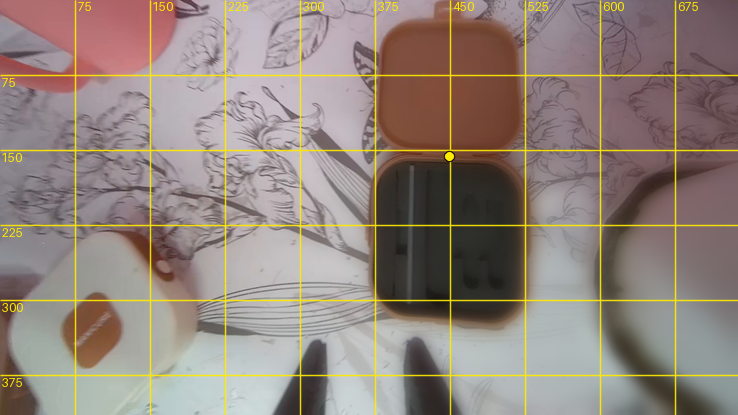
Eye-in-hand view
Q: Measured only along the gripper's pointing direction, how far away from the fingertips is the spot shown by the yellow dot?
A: Close to 15.6cm.
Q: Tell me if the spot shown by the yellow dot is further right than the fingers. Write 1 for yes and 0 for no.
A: 1
